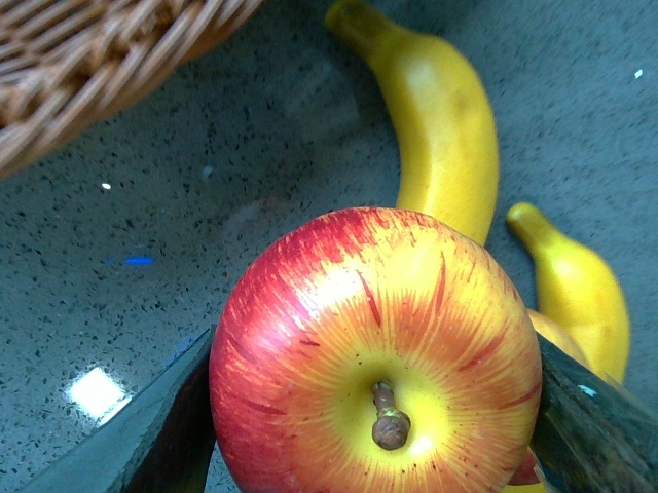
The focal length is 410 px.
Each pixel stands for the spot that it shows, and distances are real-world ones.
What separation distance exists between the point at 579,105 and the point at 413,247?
20.4cm

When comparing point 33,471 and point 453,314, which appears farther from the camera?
point 33,471

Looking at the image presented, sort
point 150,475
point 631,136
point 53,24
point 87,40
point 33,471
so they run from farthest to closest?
point 631,136 → point 33,471 → point 53,24 → point 87,40 → point 150,475

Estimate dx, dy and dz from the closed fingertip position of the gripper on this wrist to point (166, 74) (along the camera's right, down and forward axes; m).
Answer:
(-0.050, -0.066, 0.001)

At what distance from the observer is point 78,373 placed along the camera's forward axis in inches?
6.80

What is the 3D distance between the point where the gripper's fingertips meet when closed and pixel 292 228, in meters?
0.094

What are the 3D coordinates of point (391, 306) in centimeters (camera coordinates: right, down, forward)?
(1.0, 0.9, 6.8)

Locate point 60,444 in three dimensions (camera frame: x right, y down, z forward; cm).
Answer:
(-11.5, 8.3, 17.5)

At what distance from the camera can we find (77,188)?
16.3 cm

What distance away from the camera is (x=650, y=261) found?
247 millimetres

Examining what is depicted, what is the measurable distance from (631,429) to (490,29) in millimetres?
196

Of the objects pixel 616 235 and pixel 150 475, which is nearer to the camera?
pixel 150 475

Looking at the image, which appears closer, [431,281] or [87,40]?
[431,281]

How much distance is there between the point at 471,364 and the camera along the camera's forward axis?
0.068 m

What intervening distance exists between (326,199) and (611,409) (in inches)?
5.51

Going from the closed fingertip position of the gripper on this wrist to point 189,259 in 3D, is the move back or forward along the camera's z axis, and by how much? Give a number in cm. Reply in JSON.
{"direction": "forward", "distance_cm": 7.6}

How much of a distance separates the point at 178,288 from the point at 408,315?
136 millimetres

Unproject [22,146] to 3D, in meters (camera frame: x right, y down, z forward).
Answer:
(-0.071, -0.025, 0.095)

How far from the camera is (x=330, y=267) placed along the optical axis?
7.1 cm

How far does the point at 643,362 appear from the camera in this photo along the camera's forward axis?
0.844ft

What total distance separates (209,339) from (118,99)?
64mm

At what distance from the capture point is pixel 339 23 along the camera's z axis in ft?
0.559

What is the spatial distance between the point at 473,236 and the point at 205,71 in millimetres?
131

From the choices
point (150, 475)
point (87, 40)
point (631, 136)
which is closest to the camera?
point (150, 475)

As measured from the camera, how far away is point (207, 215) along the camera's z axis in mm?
177

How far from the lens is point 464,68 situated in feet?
0.539

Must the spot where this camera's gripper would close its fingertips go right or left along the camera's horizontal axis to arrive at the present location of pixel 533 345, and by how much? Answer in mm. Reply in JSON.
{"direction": "right", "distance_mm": 28}
